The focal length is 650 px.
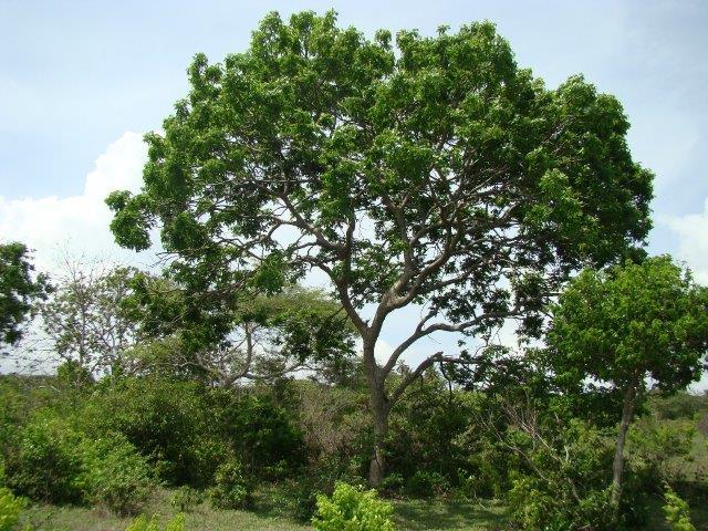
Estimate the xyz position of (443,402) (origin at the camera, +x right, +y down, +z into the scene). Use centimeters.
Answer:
(228, 350, 1659)

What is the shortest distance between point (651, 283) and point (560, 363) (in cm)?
183

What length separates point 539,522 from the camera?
30.9 feet

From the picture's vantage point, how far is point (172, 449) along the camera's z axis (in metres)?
14.7

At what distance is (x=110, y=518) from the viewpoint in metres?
9.96

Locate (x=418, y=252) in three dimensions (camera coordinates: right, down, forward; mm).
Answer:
(1490, -293, 14922)

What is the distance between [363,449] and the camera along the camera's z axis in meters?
15.4

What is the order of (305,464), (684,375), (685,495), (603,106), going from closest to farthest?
(684,375)
(603,106)
(685,495)
(305,464)

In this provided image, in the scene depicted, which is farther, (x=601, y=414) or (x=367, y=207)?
(x=367, y=207)

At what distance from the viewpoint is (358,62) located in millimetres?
12875

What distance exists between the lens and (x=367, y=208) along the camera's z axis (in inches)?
559

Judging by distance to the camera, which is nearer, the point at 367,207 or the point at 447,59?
the point at 447,59

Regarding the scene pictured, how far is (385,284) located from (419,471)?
453 centimetres

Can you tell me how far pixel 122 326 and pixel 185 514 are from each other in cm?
1273

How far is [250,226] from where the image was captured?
13914 mm

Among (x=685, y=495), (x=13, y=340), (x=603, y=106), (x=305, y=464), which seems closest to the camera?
(x=603, y=106)

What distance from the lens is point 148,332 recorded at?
1416 cm

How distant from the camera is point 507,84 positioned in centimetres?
1177

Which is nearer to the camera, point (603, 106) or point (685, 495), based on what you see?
point (603, 106)

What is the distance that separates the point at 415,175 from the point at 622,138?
4.55m

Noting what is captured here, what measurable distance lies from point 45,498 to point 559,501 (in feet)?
26.9

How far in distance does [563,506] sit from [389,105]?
7.04 meters

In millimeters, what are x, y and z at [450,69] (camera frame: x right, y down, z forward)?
(1755, -3561, 11750)
